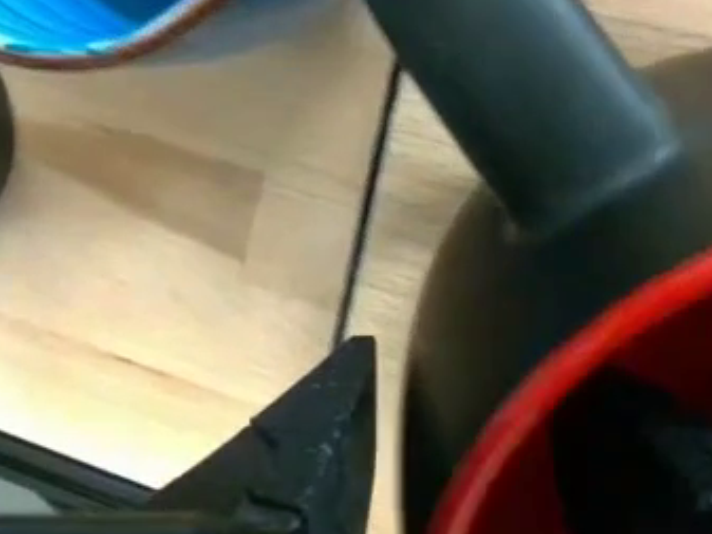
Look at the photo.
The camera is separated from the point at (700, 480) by 6.2 cm.
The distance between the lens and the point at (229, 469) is 6.6 cm.
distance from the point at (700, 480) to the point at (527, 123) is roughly 3.9 cm
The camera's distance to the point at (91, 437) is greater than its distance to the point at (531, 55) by 20.3 cm.
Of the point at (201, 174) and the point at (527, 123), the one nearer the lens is the point at (527, 123).
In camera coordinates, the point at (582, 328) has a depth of 6.2 cm.
